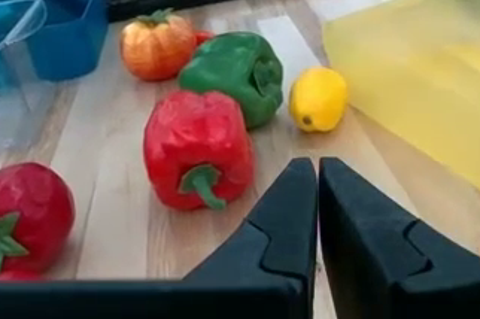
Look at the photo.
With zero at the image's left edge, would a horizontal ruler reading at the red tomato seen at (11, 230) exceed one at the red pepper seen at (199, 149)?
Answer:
No
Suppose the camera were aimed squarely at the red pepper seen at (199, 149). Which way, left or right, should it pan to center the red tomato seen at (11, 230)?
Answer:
Left
